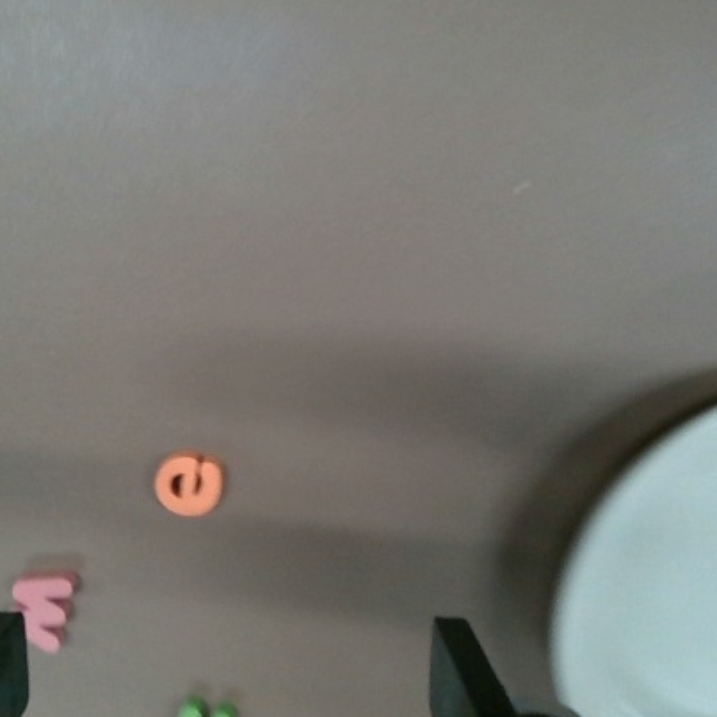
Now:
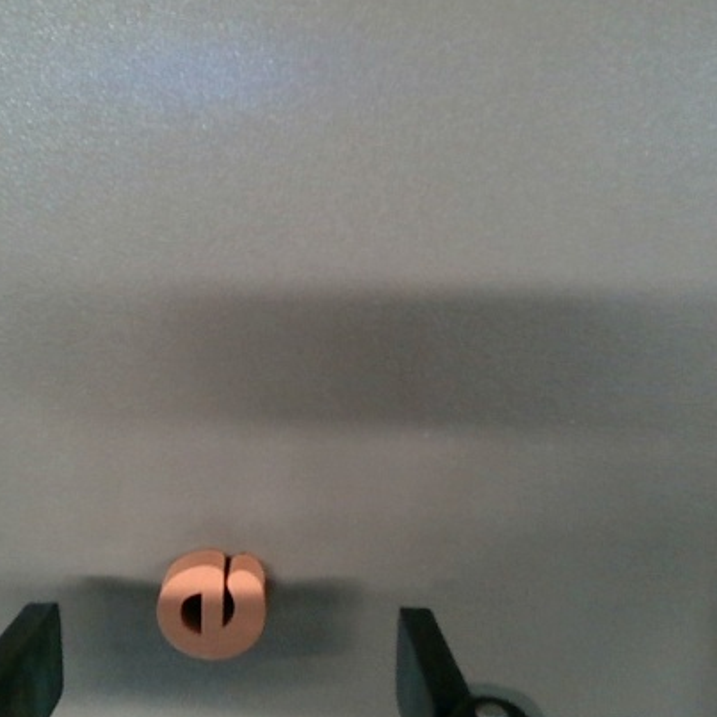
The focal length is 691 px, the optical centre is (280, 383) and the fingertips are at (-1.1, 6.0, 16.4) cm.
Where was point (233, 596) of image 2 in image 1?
[201, 476]
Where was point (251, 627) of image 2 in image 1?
[211, 496]
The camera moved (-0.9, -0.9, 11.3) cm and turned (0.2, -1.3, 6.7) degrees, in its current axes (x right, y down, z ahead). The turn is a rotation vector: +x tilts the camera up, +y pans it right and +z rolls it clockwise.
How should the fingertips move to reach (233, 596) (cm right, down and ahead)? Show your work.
Same point in image 1: (201, 476)
Lens distortion: small
Corrected for the turn = (201, 476) rotated by (-0.2, 1.3, -6.7) degrees = (228, 486)
Shift in y = 486 - 596 = -110 px
Pixels from centre = 486 - 383 = 103 px
Depth = (focal length · move down - pixels from centre · move ahead) / shift = (691 · (-0.9) - 103 · 11.3) / (-110) = (-621.9 - 1163.9) / (-110) = -1785.8 / (-110) = 16.2 cm
Right of the camera = (x - centre x) · depth / focal length = (233 - 280) · 16.2 / 691 = -1.1 cm
Down from the camera = (y - centre y) · depth / focal length = (596 - 383) · 16.2 / 691 = 5.0 cm
Offset = (right, down, depth) - fingertips = (-1.1, 5.0, 16.2) - (-1.1, 6.0, 16.4) = (0.0, -1.0, -0.2) cm
Between the fingers? yes
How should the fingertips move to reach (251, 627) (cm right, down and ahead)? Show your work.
Same point in image 1: (211, 496)
Lens distortion: small
Corrected for the turn = (211, 496) rotated by (-0.2, 1.3, -6.7) degrees = (240, 505)
Shift in y = 505 - 627 = -122 px
Pixels from centre = 505 - 383 = 122 px
Depth = (focal length · move down - pixels from centre · move ahead) / shift = (691 · (-0.9) - 122 · 11.3) / (-122) = (-621.9 - 1378.6) / (-122) = -2000.5 / (-122) = 16.4 cm
Right of the camera = (x - centre x) · depth / focal length = (251 - 280) · 16.4 / 691 = -0.7 cm
Down from the camera = (y - centre y) · depth / focal length = (627 - 383) · 16.4 / 691 = 5.8 cm
Offset = (right, down, depth) - fingertips = (-0.7, 5.8, 16.4) - (-1.1, 6.0, 16.4) = (0.4, -0.2, 0.0) cm
Between the fingers? yes
